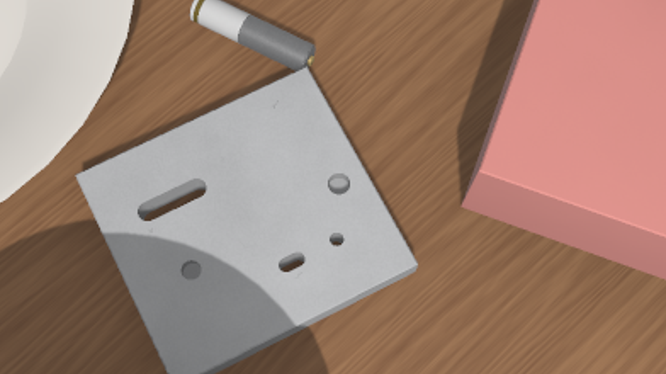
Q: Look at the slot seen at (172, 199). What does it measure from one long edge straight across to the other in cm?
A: 0.7
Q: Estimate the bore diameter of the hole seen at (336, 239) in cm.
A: 0.4
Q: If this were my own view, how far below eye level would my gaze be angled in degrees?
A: 71
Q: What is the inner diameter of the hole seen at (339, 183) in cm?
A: 0.7
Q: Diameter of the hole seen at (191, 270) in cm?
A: 0.6
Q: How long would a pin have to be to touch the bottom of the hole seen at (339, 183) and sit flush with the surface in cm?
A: 0.5
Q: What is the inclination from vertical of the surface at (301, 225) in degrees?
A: 90
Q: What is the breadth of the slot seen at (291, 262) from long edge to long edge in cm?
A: 0.5
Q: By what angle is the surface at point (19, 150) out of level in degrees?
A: 21
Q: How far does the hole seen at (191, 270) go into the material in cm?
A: 0.4
